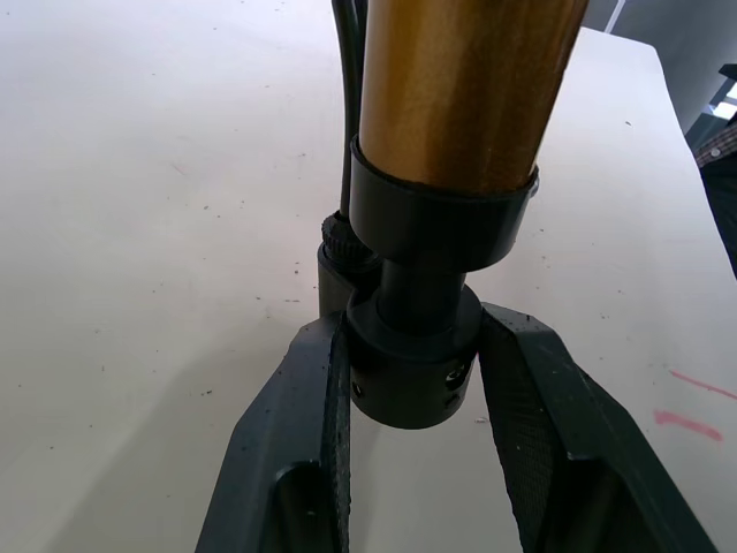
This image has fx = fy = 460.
Looking at this photo, what's the depth of point (x=377, y=194)?
2.6 inches
Report the depth value at point (x=369, y=31).
2.4 inches
Need the camera-distance difference: point (x=675, y=411) minus point (x=388, y=158).
3.5 inches
Point (x=671, y=421) or point (x=685, y=186): which one is farther away from the camera?
Point (x=685, y=186)
At what distance from the camera does point (x=443, y=380) appear?
3.4 inches
